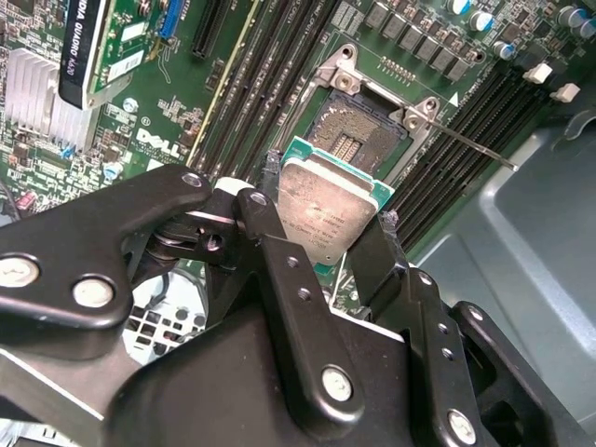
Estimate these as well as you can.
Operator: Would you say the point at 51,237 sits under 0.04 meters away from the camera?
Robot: Nope
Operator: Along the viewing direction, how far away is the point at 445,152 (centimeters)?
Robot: 22.1 centimeters
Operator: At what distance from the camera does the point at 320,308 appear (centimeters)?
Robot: 7.8 centimeters
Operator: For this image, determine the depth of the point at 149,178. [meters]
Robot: 0.097 meters
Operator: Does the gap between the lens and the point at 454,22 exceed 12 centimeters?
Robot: Yep
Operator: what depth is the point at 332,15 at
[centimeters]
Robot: 18.2 centimeters
